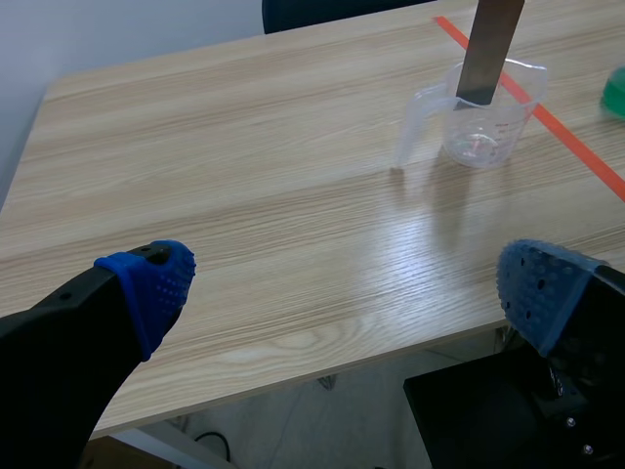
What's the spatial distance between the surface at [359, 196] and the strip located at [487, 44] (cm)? 18.4
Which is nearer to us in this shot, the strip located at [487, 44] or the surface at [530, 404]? strip located at [487, 44]
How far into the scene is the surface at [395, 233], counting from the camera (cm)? 37.8
